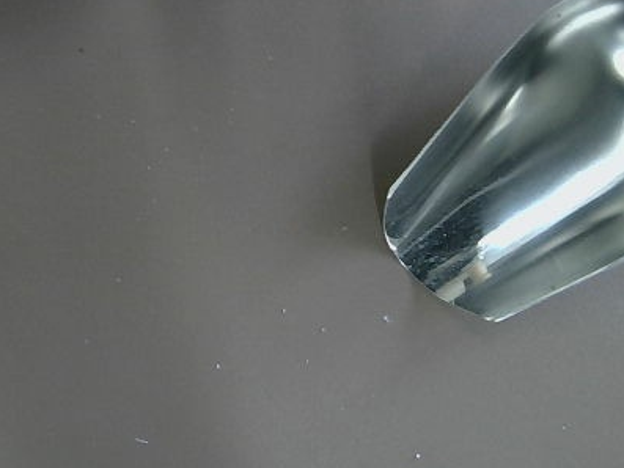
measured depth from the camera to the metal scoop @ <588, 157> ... 11.2 in.
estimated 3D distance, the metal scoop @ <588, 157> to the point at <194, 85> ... 6.2 in.
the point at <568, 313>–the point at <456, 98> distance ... 4.1 in.
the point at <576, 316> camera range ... 12.5 in.
